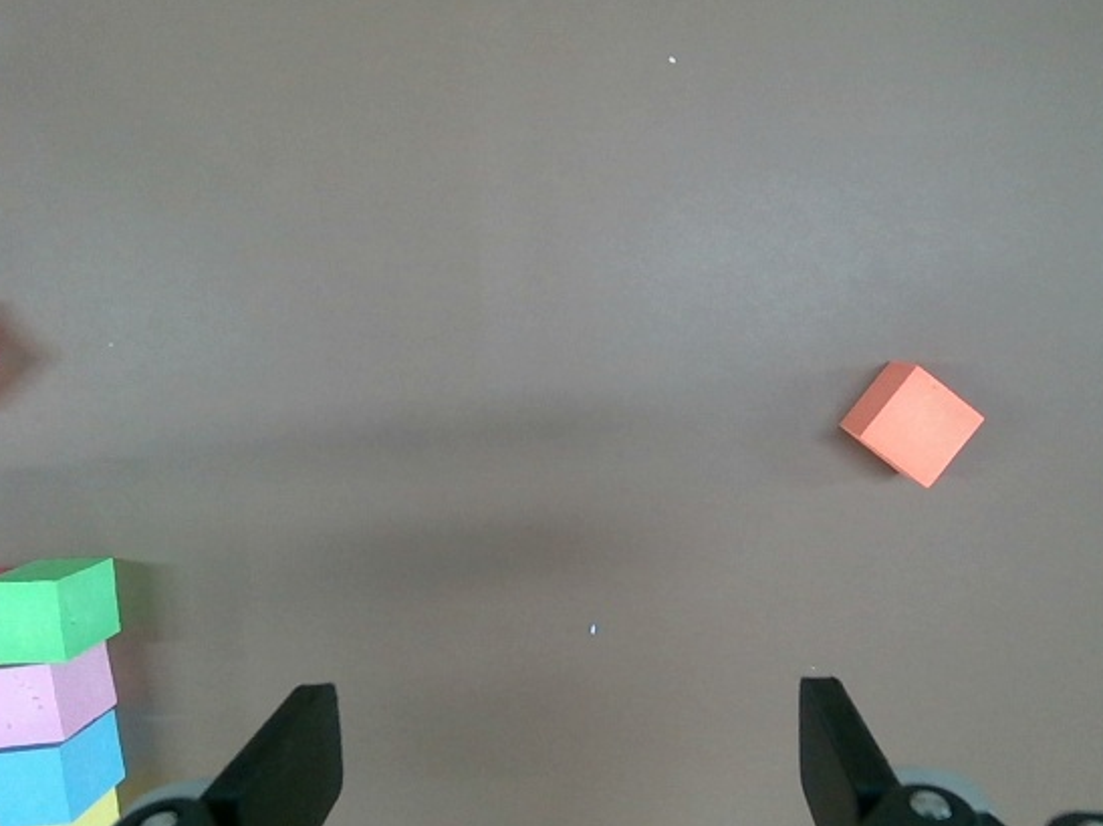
If a box is put right beside the pink block seen at x=27, y=704 on its left-hand side in the picture, is it horizontally closer to the orange cube seen at x=906, y=418 than the pink block seen at x=27, y=704 is?

no

A scanner reads this picture one horizontal line at a time, beginning with the bottom line. Which of the green block seen at x=45, y=609 or the orange cube seen at x=906, y=418 does it reach first?

the green block

Which way, right or left in the camera view, would the green block seen at x=45, y=609 need to slide to close the horizontal gap with the orange cube seen at x=906, y=418?

right

After flipping this image so top swaps with bottom, is the green block seen at x=45, y=609 on the right or left?

left

Tearing strips off a print of this image starting at its top, which of the orange cube seen at x=906, y=418 or the green block seen at x=45, y=609 is torn away first?

the orange cube

